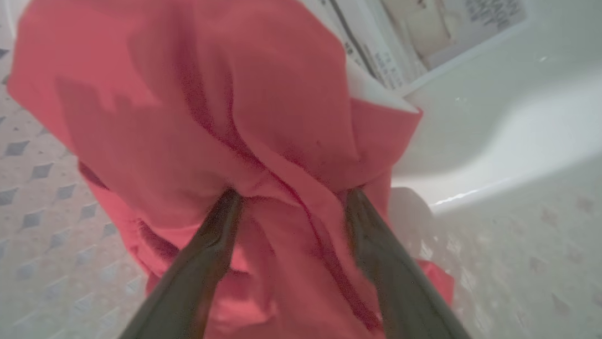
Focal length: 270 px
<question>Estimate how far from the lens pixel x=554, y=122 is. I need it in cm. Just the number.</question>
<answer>10.5</answer>
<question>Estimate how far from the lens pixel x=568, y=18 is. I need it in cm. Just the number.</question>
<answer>8.4</answer>
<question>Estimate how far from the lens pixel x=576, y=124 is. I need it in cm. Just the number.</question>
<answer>10.4</answer>
